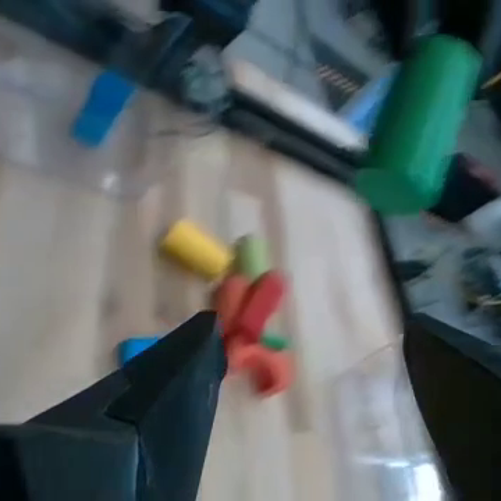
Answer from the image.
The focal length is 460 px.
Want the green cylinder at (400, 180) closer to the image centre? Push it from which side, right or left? right
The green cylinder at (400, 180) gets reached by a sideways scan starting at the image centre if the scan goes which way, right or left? right
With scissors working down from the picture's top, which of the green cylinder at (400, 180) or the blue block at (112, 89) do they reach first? the blue block
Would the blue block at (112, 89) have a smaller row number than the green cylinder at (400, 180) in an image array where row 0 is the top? yes
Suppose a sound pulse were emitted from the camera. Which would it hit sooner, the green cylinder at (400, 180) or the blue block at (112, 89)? the green cylinder
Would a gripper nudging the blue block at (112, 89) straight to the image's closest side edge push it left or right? left
